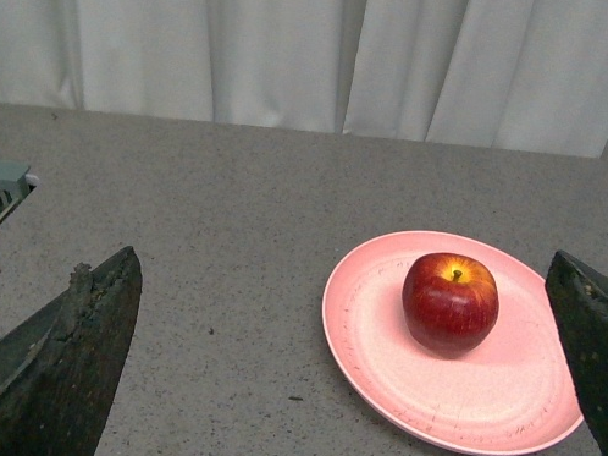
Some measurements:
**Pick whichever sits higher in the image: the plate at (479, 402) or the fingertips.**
the fingertips

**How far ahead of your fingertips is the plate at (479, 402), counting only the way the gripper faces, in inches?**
6.3 in

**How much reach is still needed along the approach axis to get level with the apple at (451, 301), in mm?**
200 mm

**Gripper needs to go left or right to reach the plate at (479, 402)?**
right

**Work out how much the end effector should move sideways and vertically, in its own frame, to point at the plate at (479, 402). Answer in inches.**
right: 5.3 in; down: 10.8 in

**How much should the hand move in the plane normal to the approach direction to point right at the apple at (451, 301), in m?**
right: 0.112 m; down: 0.206 m

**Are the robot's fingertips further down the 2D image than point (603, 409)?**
no

